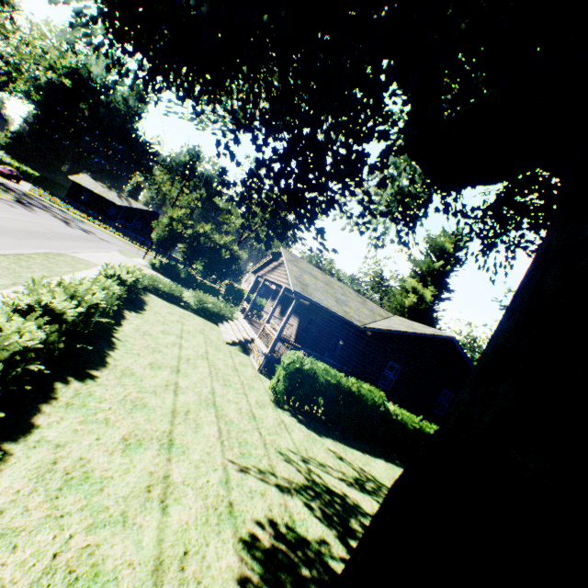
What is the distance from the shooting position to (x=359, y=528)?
6.98 meters

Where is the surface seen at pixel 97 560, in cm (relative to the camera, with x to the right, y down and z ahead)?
(-245, 334, 368)

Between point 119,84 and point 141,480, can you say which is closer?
point 141,480

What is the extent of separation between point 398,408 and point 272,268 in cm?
1211

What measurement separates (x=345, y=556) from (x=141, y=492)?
13.8 ft

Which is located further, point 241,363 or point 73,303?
point 241,363

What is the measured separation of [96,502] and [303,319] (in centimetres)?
2084

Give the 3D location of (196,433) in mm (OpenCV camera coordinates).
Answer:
(-2421, 3444, 7273)

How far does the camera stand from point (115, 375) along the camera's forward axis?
7.89m

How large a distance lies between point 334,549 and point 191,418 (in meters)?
4.41

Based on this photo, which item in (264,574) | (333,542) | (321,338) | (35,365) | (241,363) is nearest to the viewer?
(264,574)

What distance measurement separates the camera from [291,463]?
8.20m

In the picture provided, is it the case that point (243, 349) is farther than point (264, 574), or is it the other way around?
point (243, 349)

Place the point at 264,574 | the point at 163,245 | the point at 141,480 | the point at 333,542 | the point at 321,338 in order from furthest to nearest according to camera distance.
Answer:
the point at 163,245, the point at 321,338, the point at 333,542, the point at 141,480, the point at 264,574

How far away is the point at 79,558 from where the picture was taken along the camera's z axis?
3607 mm

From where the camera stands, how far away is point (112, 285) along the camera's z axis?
11586 mm

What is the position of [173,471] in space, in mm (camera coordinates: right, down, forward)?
(-2342, 3446, 5699)

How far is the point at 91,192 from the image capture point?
55.6m

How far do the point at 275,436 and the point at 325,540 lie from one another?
11.3 feet

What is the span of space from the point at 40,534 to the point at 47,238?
69.7 feet

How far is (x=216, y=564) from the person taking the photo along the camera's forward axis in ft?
14.4

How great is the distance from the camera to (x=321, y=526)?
6.36 metres

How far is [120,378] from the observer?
25.8ft
